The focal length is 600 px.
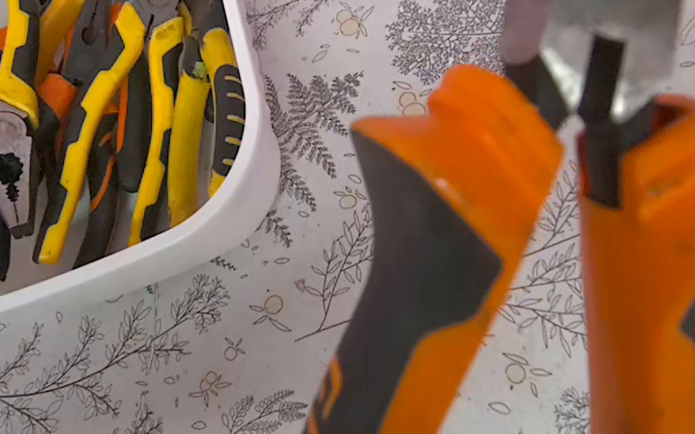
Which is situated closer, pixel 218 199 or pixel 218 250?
pixel 218 199

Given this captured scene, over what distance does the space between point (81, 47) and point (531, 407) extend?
0.259 metres

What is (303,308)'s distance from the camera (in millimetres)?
261

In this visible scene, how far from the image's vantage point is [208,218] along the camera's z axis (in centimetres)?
22.3

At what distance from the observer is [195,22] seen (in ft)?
0.924

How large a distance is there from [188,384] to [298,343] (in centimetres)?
5.1

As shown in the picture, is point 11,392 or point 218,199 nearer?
point 218,199

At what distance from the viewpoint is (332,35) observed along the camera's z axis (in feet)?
0.941

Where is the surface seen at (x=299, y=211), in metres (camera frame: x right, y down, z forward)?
(-0.022, -0.003, 0.270)

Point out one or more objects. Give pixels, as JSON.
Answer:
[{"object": "white storage box", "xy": [80, 293]}]

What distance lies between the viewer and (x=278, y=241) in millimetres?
270

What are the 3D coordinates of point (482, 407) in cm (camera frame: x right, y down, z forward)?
(5.0, 6.6, 23.7)

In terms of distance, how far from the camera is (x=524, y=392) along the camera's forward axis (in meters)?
0.235

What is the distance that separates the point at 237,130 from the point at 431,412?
0.196 metres

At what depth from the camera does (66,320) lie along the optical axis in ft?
0.947

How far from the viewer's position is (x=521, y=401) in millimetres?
234

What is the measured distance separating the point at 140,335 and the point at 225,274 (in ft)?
0.150
